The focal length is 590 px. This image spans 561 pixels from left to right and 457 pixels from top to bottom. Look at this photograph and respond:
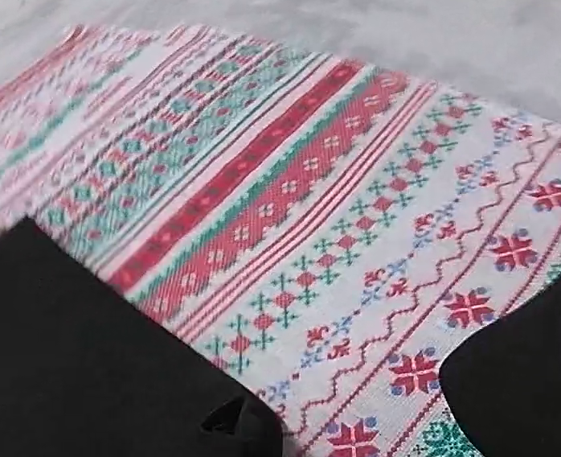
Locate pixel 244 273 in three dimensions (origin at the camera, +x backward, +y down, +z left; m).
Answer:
(-0.216, 0.016, 0.013)

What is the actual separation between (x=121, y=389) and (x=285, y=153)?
4.76 inches

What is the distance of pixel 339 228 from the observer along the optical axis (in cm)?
21.7

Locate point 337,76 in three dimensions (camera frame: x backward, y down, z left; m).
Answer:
(-0.286, -0.075, -0.028)

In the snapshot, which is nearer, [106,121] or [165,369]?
[165,369]

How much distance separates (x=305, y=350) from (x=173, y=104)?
177mm

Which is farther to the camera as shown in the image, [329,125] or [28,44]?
[28,44]

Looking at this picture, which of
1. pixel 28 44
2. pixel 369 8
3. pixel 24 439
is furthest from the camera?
pixel 28 44

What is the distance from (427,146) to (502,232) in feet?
0.176

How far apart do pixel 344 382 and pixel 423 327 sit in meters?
0.030

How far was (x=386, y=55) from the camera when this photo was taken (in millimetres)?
287

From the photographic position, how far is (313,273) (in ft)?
0.676

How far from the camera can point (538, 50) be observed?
257mm

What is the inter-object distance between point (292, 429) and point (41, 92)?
318 mm

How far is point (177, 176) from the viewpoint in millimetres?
268

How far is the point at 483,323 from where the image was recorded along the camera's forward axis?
174mm

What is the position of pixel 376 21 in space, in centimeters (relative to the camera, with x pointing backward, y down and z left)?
(-31.1, -11.3, -5.2)

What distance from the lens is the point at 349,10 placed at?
32.8 cm

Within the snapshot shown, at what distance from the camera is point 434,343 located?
6.87 inches

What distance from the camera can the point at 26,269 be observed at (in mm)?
253

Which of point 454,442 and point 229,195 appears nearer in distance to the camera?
point 454,442

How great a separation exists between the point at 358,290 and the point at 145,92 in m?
0.200

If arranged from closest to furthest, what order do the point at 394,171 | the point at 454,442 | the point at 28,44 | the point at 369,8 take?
the point at 454,442
the point at 394,171
the point at 369,8
the point at 28,44
